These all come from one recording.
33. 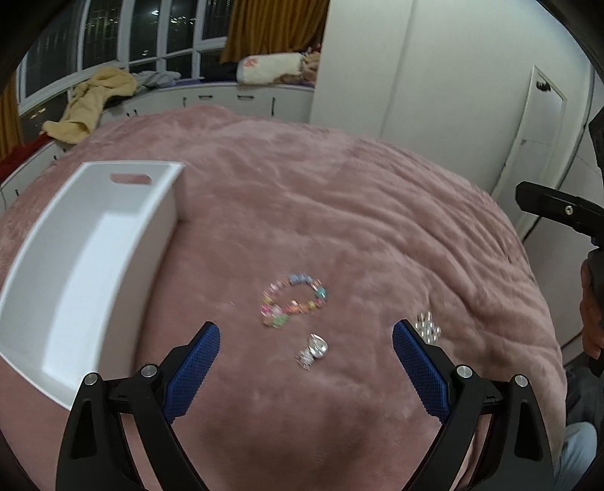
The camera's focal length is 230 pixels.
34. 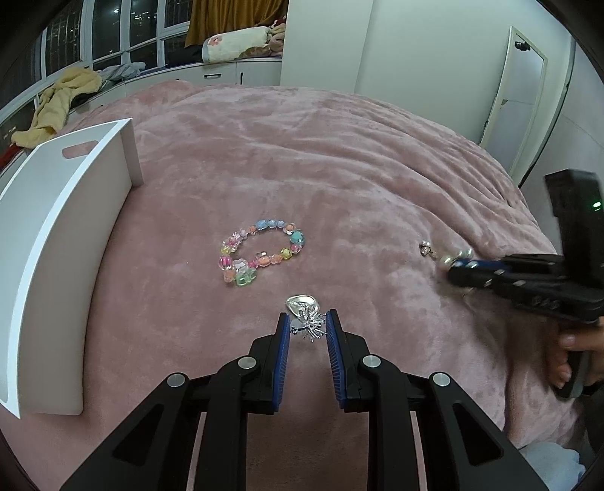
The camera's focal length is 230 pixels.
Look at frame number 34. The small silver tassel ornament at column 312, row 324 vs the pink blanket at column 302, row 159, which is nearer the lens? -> The small silver tassel ornament sits closer.
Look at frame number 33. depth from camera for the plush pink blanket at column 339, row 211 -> 37.3 cm.
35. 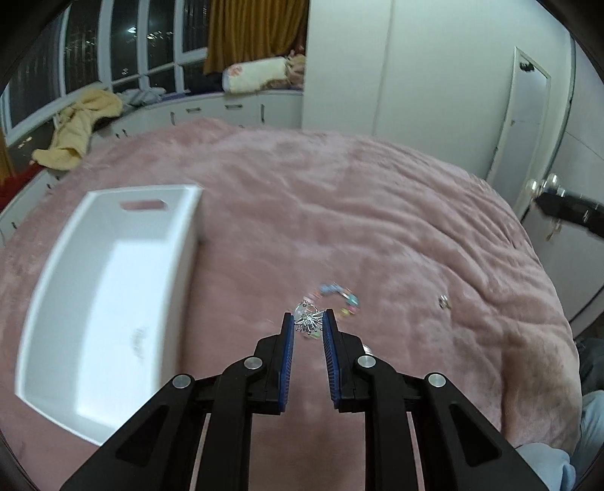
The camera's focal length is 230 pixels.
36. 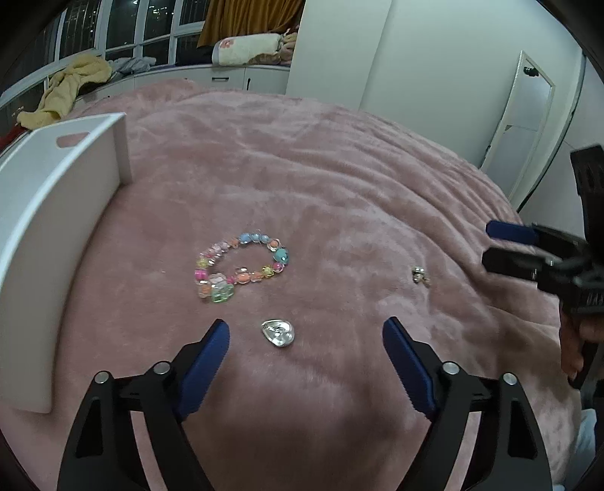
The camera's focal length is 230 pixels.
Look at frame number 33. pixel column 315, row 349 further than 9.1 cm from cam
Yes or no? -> Yes
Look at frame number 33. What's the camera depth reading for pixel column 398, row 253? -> Pixel column 398, row 253 sits about 32.3 cm away.
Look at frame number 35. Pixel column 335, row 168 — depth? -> That's 49.4 cm.
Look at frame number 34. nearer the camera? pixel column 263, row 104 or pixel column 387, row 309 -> Pixel column 387, row 309 is nearer.
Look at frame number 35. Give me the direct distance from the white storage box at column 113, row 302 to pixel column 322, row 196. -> I get 38.9 cm.
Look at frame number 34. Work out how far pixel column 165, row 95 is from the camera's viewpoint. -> I'd estimate 43.9 cm.
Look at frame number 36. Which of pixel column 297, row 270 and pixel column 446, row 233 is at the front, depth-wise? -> Looks like pixel column 297, row 270.
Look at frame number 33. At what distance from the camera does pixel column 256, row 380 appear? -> It's roughly 19.5 cm from the lens.
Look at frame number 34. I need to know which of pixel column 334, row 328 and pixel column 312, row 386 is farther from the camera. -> Pixel column 312, row 386 is further away.
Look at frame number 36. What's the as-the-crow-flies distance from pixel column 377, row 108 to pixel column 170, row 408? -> My estimate is 132.4 cm.
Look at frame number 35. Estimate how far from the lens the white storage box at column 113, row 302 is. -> Its depth is about 23.1 cm.
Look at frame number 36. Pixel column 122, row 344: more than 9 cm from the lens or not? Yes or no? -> Yes
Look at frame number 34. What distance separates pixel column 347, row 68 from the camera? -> About 82.6 cm.
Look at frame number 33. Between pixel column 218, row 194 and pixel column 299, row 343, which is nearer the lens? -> Pixel column 299, row 343, it seems.
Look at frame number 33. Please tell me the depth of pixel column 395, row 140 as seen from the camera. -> 109.8 cm.
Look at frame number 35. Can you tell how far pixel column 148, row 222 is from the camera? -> It's about 27.8 cm away.
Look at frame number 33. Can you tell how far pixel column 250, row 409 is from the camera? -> I'd estimate 17.5 cm.
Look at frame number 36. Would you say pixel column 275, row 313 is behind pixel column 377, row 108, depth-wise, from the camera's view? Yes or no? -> No
